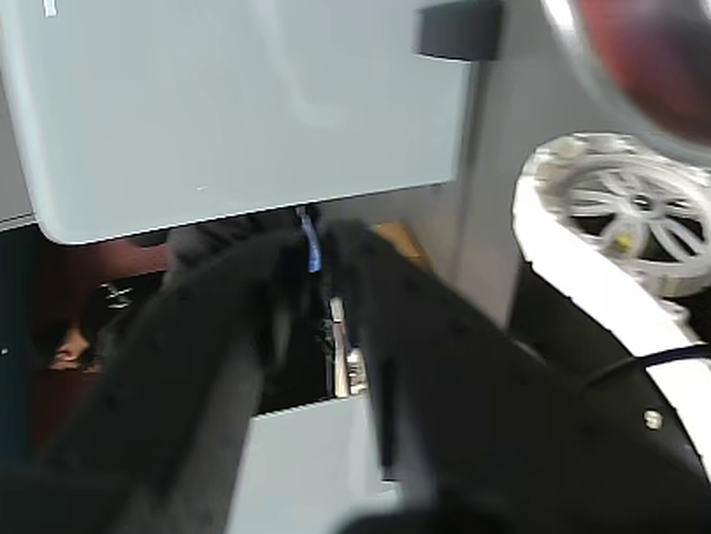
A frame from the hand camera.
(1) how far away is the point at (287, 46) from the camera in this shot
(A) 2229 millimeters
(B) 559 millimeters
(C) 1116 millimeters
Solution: B
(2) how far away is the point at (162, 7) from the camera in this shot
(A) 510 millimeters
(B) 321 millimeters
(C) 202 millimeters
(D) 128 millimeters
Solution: A
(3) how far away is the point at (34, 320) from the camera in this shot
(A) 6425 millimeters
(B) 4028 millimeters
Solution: B
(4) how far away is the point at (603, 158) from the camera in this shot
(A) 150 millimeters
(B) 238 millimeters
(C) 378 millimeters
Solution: C
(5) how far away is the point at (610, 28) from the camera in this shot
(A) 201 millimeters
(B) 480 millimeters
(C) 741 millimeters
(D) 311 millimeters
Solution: D
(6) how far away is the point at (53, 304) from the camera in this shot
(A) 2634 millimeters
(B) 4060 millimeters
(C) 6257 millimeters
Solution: B
